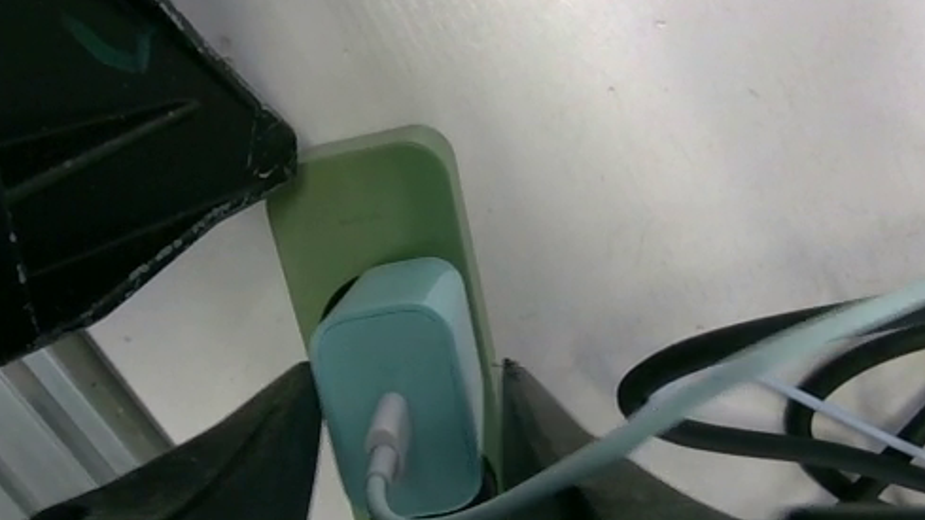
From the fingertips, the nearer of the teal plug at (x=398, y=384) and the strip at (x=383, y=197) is the teal plug.
